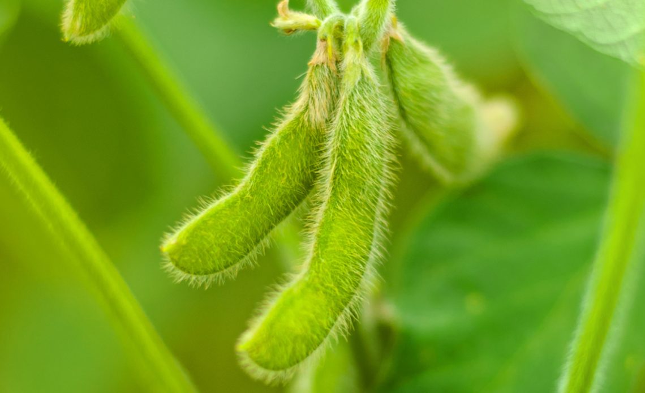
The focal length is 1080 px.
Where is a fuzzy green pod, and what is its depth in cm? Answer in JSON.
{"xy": [332, 231], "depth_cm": 13.8}
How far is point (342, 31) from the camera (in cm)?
14.1
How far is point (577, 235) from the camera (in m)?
0.20
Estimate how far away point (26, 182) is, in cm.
15.0
